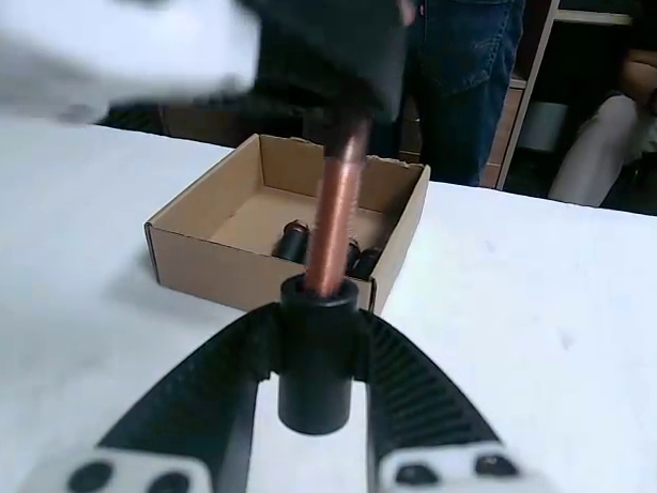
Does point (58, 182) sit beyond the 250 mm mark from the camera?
Yep
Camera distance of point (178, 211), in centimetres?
About 32.9 cm.
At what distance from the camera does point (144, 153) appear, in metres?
It's about 0.502 m away.
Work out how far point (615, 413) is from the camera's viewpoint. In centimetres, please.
Depth: 26.2 cm.
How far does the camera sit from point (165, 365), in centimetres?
It's 27.7 cm away.
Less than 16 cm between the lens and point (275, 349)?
Yep
